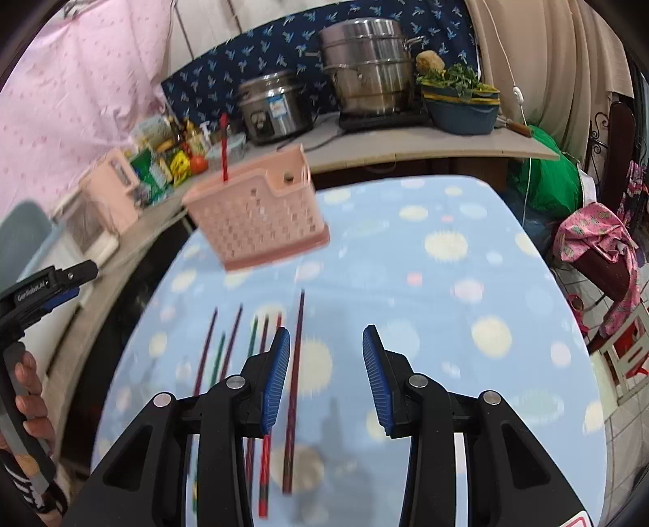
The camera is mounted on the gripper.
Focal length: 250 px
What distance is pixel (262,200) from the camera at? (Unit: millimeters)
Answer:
That's 318 millimeters.
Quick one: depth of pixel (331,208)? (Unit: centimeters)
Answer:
45.6 centimeters or so.
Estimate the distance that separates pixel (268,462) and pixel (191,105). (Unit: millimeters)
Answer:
1395 millimeters or so.
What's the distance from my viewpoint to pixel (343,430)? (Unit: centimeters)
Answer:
Somewhere near 19.5 centimeters.
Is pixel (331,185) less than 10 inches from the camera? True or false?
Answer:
False.
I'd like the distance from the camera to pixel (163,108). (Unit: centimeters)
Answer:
88.1 centimeters, roughly.
